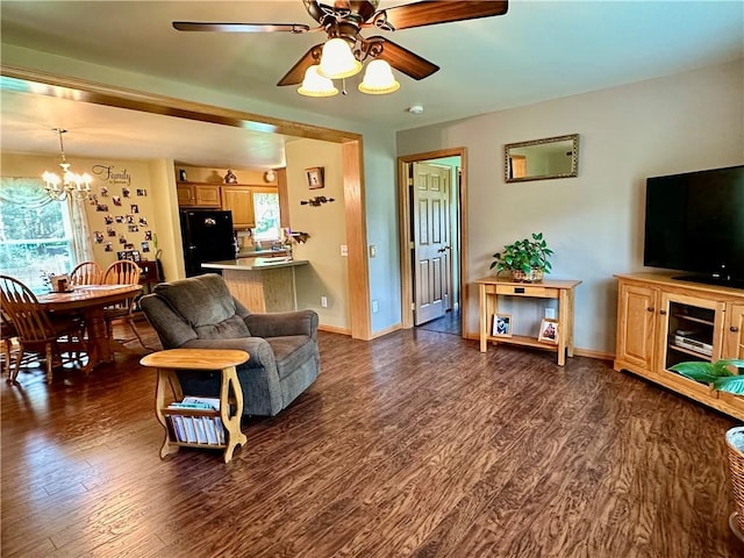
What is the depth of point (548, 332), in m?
3.81
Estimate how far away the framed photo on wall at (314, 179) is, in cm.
493.0
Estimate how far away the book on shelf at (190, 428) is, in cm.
240.0
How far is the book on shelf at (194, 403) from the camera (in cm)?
237.9
